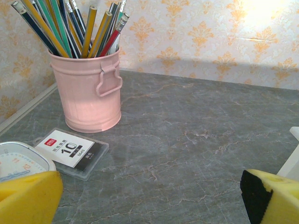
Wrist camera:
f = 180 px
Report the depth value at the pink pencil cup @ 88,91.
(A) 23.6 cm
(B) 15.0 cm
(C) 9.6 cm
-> A
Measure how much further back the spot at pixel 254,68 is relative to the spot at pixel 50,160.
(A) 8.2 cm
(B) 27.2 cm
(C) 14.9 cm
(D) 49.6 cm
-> B
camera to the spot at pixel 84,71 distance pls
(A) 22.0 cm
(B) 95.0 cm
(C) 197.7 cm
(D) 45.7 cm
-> A
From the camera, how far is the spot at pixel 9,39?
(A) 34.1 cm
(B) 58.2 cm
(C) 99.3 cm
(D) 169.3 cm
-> A
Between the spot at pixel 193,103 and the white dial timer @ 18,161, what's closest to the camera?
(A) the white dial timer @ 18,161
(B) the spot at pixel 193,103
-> A
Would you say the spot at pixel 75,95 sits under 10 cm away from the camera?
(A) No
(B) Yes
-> A
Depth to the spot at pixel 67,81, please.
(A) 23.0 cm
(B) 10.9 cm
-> A
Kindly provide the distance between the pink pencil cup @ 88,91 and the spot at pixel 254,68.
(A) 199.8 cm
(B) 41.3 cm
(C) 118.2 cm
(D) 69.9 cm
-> B
